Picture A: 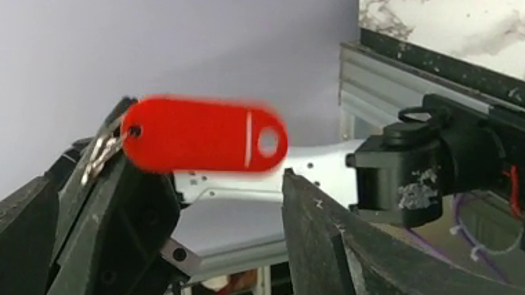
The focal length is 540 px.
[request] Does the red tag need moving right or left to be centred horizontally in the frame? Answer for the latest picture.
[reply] Right
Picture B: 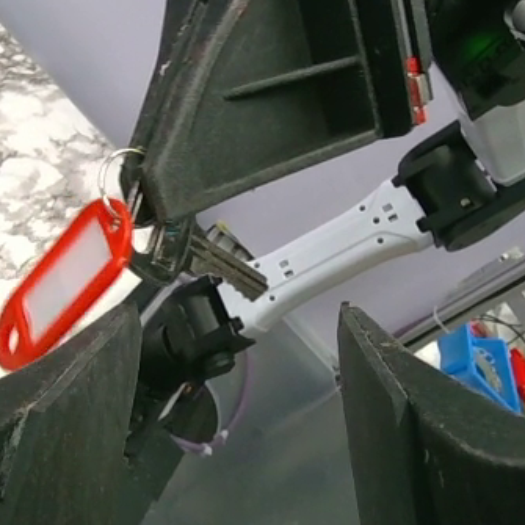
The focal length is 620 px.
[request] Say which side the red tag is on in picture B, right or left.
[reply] Left
